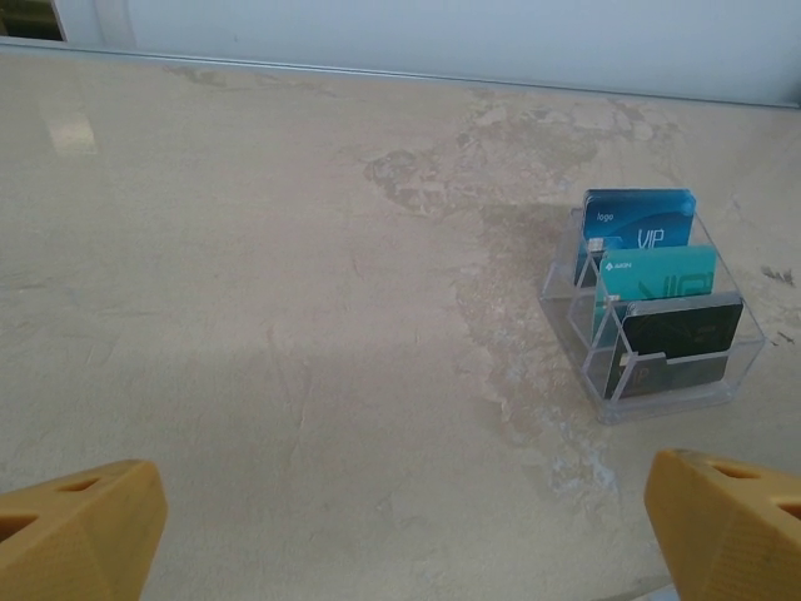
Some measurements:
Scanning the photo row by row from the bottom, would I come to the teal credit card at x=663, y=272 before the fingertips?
no

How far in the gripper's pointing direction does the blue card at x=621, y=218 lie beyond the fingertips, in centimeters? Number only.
22.7

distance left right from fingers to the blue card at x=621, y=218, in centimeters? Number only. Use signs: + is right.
13.9

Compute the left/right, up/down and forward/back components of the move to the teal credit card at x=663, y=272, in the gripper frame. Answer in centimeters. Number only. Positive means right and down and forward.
[16.5, 4.7, 21.0]

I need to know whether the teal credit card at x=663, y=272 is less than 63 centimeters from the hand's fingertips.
yes

